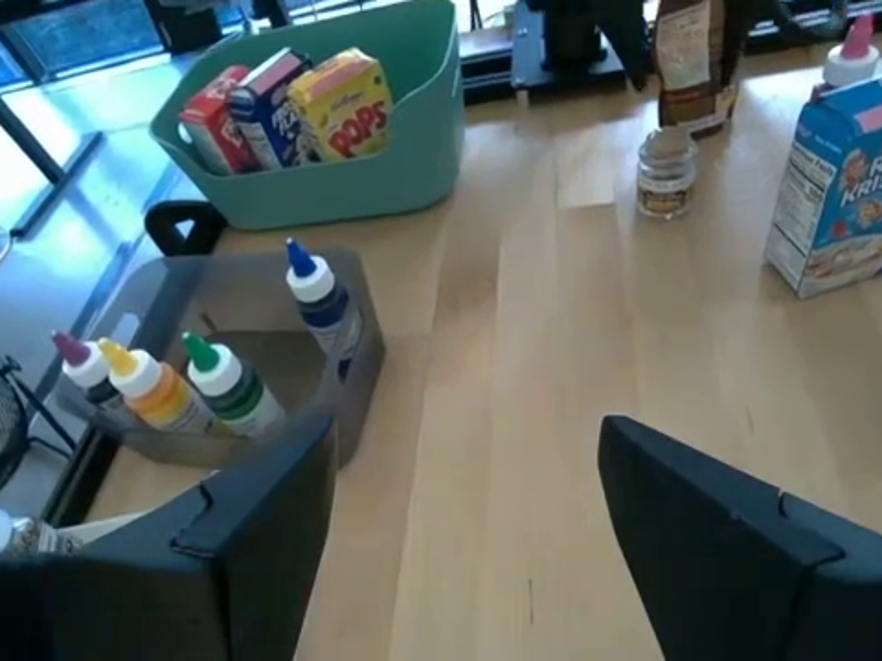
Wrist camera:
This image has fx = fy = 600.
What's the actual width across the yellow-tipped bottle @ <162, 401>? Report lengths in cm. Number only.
3.4
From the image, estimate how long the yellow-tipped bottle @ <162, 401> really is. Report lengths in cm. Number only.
8.7
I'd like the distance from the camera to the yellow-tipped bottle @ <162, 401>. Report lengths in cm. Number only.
37.3
